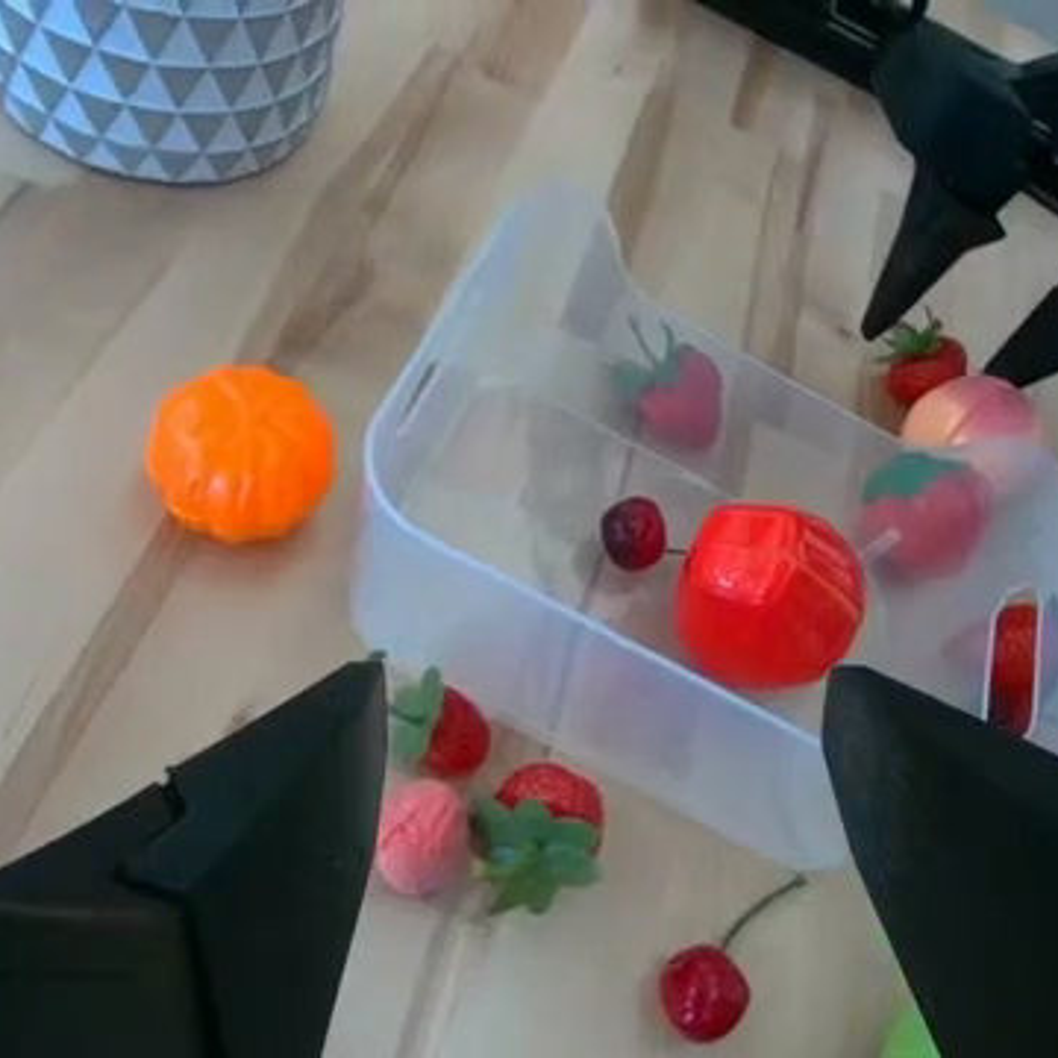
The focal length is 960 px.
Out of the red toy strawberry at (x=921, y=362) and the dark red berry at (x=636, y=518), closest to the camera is the dark red berry.
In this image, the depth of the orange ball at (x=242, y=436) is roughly 263 mm.
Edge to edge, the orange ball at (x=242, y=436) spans 51 mm.
